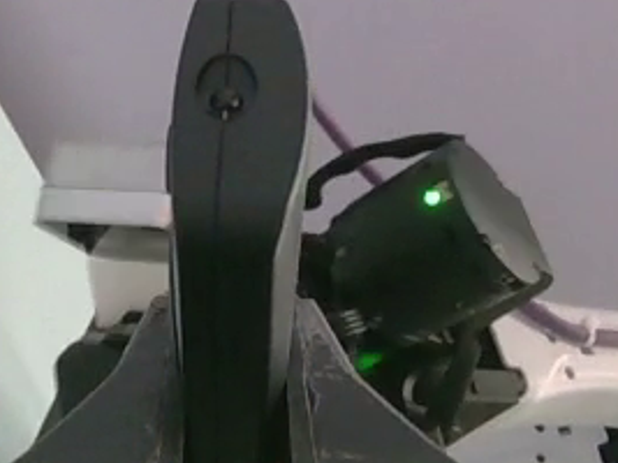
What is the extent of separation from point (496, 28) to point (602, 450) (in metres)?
0.352

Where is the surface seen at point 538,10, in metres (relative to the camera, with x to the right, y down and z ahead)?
(0.184, -0.179, 0.730)

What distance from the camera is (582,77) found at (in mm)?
756

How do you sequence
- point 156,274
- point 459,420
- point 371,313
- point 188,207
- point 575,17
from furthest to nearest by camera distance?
point 575,17
point 459,420
point 371,313
point 156,274
point 188,207

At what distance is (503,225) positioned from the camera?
311 millimetres

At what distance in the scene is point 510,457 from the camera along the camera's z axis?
547 mm

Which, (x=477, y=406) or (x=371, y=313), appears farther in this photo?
(x=477, y=406)

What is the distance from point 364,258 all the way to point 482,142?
19.67 inches

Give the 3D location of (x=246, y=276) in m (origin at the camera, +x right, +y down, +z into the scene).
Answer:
(-0.006, 0.004, 0.083)

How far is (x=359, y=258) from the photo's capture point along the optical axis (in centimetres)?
31.1

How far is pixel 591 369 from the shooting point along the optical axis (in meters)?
0.439

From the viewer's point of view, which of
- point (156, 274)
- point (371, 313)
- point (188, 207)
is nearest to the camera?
point (188, 207)

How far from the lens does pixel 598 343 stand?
454 mm

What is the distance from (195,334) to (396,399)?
0.285 meters

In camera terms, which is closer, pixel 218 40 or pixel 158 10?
pixel 218 40

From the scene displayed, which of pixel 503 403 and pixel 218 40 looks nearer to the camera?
pixel 218 40

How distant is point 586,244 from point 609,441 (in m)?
0.321

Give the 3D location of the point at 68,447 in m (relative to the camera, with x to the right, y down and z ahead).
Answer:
(-0.023, 0.021, 0.086)

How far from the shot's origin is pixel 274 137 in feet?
0.270

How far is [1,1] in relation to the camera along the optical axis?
2.418ft

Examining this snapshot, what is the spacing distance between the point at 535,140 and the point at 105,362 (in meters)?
0.599

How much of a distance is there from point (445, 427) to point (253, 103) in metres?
0.312

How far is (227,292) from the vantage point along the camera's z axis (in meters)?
0.084
